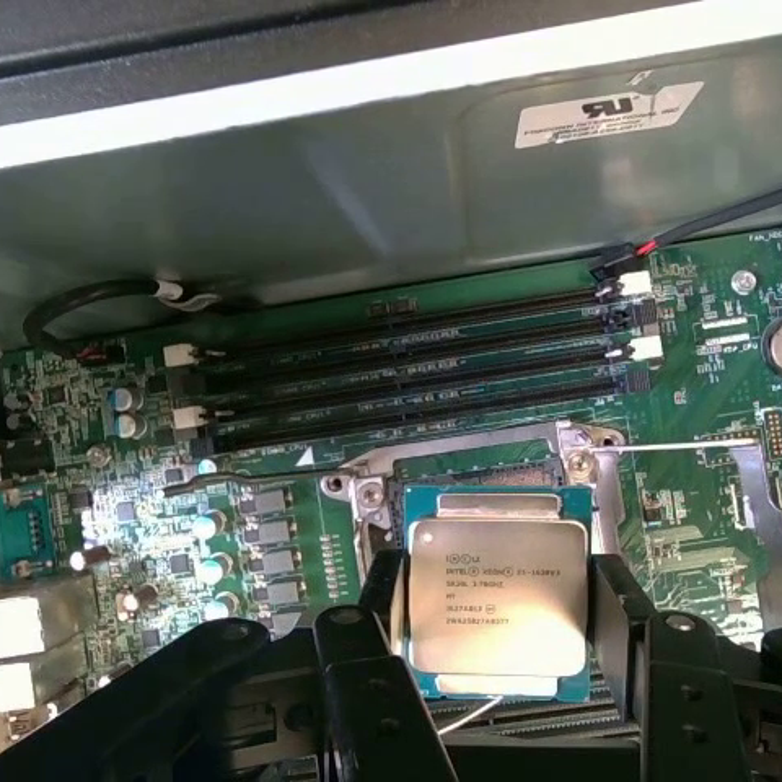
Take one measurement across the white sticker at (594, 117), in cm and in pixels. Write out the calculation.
True size ≈ 3.0 cm
Edge pixels: (519, 128), (690, 103)
Size in pixels = √((690 − 519)² + (128 − 103)²) = 173 px
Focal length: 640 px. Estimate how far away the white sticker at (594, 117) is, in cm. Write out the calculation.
Depth = focal length × true size / size in pixels = 640 × 3.0 / 173 = 11.1 cm
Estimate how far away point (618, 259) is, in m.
0.204
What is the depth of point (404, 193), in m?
0.137
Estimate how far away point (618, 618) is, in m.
0.119
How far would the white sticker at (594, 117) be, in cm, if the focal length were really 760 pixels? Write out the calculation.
Depth = focal length × true size / size in pixels = 760 × 3.0 / 173 = 13.2 cm
